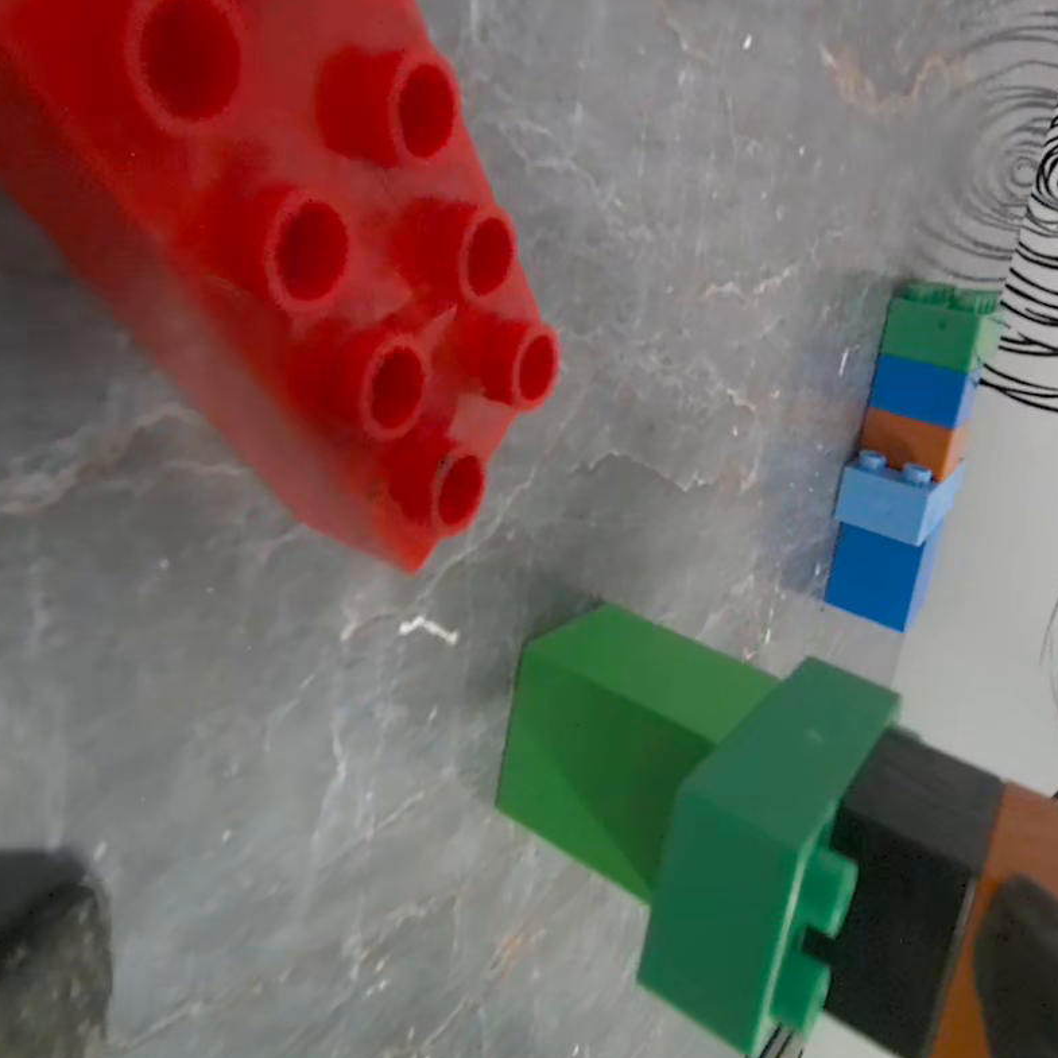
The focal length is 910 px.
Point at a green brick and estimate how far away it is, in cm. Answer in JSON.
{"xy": [755, 882], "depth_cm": 12.3}
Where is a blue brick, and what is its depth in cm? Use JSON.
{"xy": [882, 573], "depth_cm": 34.8}
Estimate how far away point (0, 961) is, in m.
0.079
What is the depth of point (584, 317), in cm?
15.3
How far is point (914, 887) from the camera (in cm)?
12.7
